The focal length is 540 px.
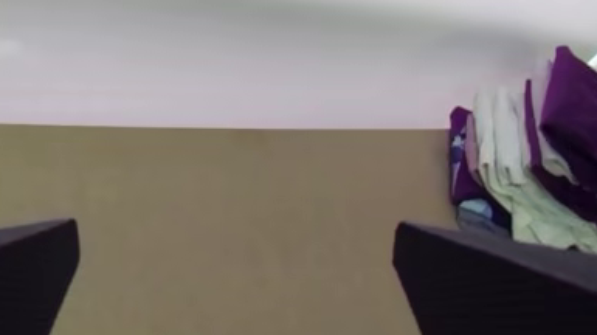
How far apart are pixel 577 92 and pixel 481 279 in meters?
0.664

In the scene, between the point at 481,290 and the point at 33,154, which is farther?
the point at 33,154

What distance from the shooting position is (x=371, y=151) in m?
0.708

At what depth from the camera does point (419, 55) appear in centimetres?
72.4

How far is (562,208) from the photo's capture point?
690 mm

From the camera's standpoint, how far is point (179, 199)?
53.7 cm

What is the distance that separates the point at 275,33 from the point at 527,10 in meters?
0.410

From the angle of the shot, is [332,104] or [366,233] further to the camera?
[332,104]

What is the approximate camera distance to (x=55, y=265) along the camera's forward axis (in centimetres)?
9.2

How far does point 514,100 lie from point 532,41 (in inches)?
6.07

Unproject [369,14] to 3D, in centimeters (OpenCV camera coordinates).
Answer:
(8.7, -17.8, 61.1)

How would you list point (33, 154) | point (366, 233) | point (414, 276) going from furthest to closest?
point (366, 233) > point (33, 154) > point (414, 276)

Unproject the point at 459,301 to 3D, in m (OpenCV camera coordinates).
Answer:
(0.028, 0.024, 0.088)

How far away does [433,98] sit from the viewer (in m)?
0.825

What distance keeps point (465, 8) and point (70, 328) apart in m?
0.600

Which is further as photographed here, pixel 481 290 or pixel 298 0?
pixel 298 0

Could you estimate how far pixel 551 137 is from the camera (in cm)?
62.6

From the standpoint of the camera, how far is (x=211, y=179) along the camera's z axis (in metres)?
0.570

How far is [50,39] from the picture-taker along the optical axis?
0.476 meters

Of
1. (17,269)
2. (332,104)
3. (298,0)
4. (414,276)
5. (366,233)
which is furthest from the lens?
(332,104)

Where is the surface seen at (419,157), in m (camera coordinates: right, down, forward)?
(0.173, -0.012, 0.751)

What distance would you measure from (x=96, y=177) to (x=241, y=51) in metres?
0.214

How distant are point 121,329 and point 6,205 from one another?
0.510 feet
